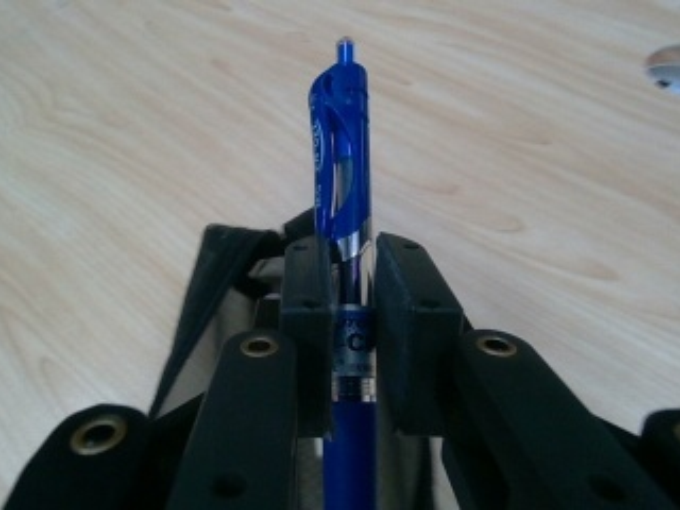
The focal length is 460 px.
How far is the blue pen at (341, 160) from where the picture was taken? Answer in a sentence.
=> The z-distance from the camera to the blue pen at (341, 160) is 4.5 inches.
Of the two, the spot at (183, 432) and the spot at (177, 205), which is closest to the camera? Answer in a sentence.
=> For the spot at (183, 432) versus the spot at (177, 205), closer to the camera is the spot at (183, 432).
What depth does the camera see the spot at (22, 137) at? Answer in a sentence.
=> The estimated depth of the spot at (22, 137) from the camera is 12.8 inches.
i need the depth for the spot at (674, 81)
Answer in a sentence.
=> Measured from the camera, the spot at (674, 81) is 12.2 inches away.
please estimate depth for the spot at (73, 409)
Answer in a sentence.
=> The spot at (73, 409) lies at roughly 8.9 inches from the camera.
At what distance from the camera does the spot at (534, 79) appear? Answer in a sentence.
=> From the viewpoint of this photo, the spot at (534, 79) is 12.5 inches away.
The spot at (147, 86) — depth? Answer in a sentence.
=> In camera coordinates, the spot at (147, 86) has a depth of 13.5 inches.
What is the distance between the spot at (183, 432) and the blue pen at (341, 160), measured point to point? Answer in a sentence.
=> The distance from the spot at (183, 432) to the blue pen at (341, 160) is 2.9 inches.
